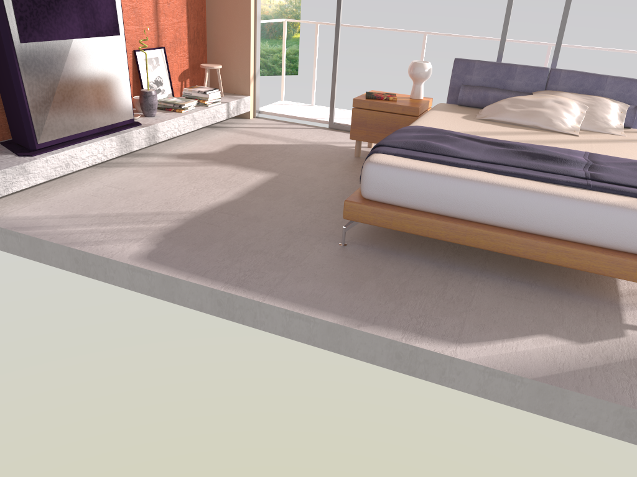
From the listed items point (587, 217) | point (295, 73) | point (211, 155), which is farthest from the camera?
point (295, 73)

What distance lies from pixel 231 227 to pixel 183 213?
0.40 metres

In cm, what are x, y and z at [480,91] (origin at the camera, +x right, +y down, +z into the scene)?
(144, -131, 491)

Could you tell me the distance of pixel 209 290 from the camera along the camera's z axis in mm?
2973

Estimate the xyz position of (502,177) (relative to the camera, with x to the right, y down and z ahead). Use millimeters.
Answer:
(1056, -347, 3158)

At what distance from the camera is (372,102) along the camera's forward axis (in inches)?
199

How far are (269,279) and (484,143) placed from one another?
175 centimetres

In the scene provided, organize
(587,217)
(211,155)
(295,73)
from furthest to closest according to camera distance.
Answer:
(295,73), (211,155), (587,217)

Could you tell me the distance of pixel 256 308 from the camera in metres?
2.89

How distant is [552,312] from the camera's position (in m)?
2.93

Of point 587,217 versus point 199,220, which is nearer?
point 587,217

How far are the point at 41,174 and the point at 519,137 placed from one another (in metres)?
3.47

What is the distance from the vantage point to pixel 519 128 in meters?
4.36

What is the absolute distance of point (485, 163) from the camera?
11.1 feet

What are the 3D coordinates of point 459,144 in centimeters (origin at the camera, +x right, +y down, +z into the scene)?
(94, -63, 366)

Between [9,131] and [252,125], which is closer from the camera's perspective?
[9,131]

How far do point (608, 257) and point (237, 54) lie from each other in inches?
186

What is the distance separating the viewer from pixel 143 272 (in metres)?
3.12

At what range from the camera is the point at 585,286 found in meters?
3.22

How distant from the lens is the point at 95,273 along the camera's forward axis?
3286 mm

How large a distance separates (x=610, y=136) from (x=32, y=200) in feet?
14.2

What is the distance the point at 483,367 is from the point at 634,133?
296 centimetres
